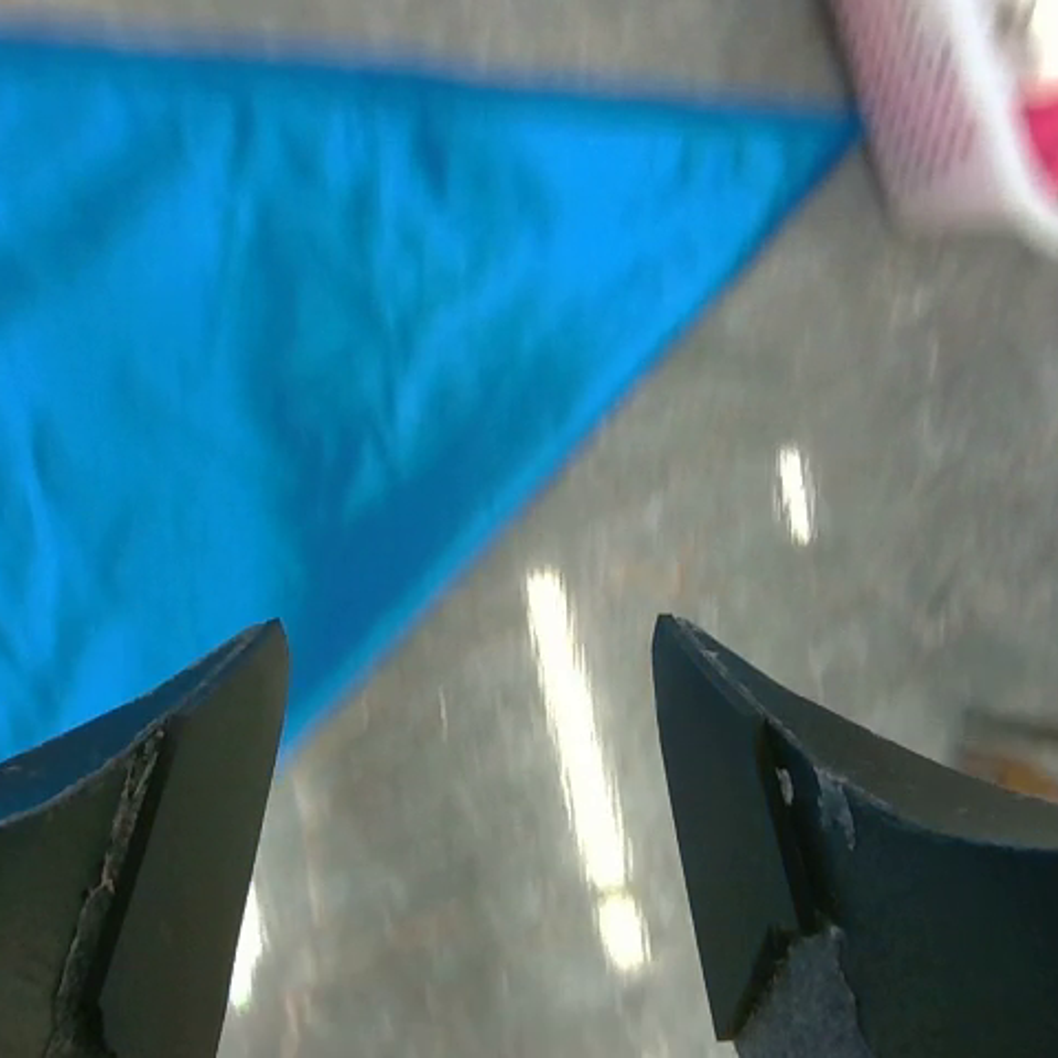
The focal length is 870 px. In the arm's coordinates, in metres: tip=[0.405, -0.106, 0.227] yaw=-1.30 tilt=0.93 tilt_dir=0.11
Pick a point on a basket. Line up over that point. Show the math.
Basket: pixel (937, 87)
Going straight down, the gripper lands at: (366, 597)
Gap right in the image: about 0.216 m
Gap up in the image: about 0.199 m
Image right, in the arm's axes = (cos(yaw), sin(yaw)) = (cos(-1.30), sin(-1.30)) = (0.267, -0.964)
Image up, in the arm's axes = (-sin(yaw), cos(yaw)) = (0.964, 0.267)
Move = gap right * image right + gap up * image up = 0.216 * (0.267, -0.964) + 0.199 * (0.964, 0.267) = (0.250, -0.155) m
New position = tip + move = (0.405, -0.106) + (0.250, -0.155) = (0.655, -0.261) m
Distance to move = sqrt(0.250^2 + (-0.155)^2) = 0.294 m
Lined up already (within 0.02 m)? 0.294 >= 0.02, so no
